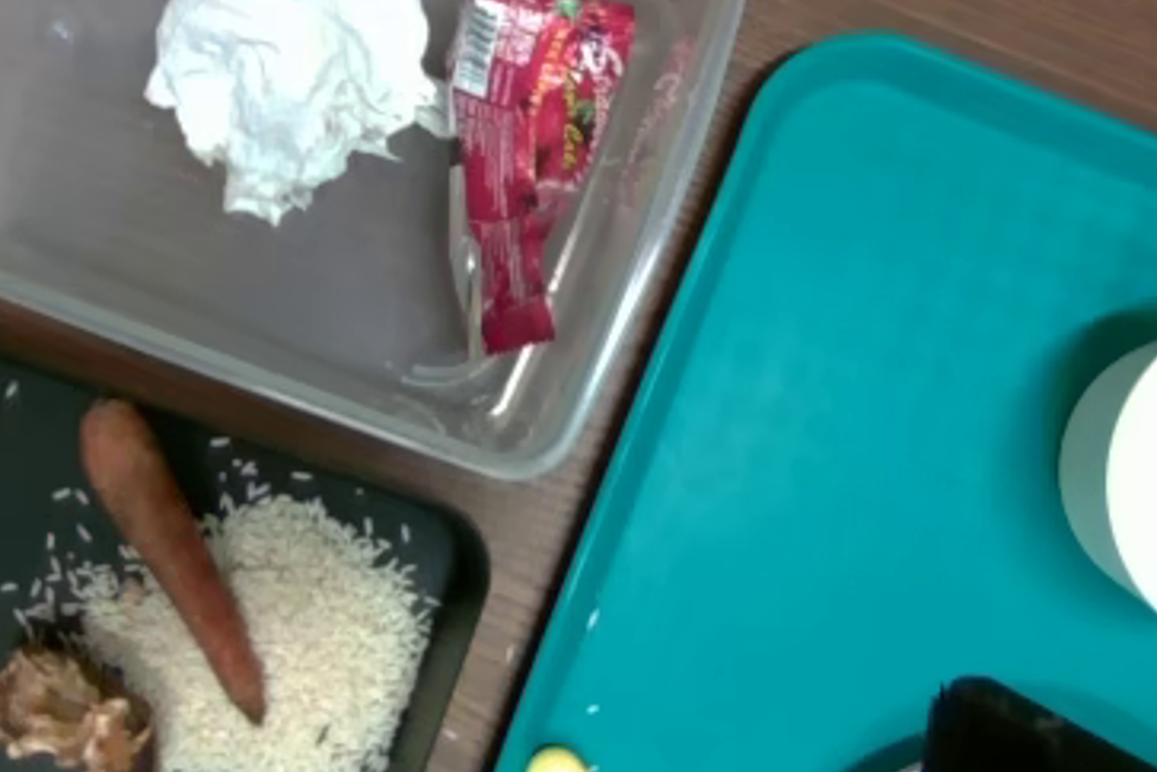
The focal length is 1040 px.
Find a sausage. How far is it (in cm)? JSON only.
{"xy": [170, 556], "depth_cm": 36.3}
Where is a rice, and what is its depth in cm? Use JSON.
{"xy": [320, 652], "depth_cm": 38.1}
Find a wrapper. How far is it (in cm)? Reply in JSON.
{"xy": [533, 141], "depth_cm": 37.7}
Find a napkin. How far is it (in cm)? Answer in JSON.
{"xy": [288, 55], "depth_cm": 33.1}
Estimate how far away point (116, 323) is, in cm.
29.5
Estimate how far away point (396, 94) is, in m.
0.358
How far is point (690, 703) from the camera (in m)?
0.390
